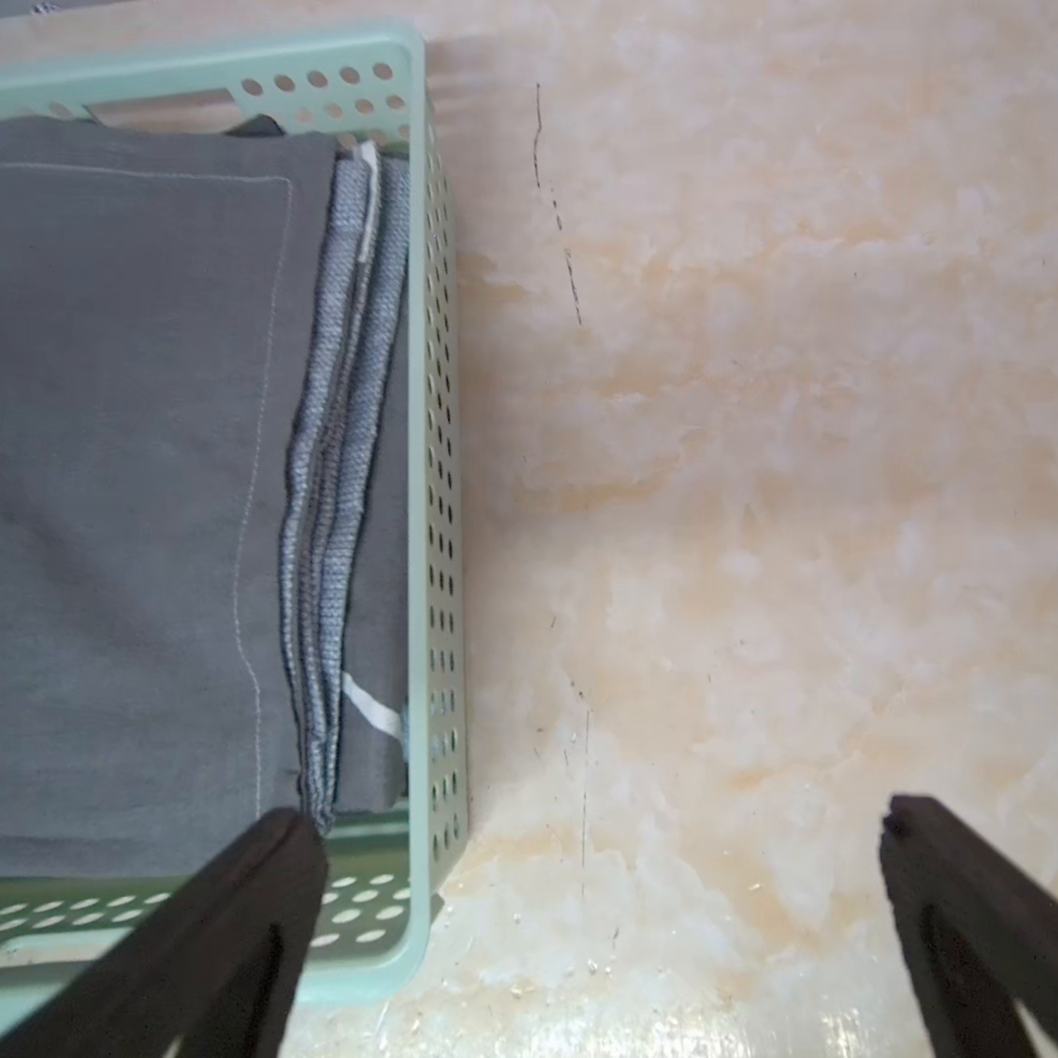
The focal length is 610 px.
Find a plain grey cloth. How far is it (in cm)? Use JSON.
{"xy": [53, 723], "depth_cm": 19.7}
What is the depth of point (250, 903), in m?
0.079
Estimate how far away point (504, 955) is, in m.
0.246
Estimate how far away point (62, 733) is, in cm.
19.7
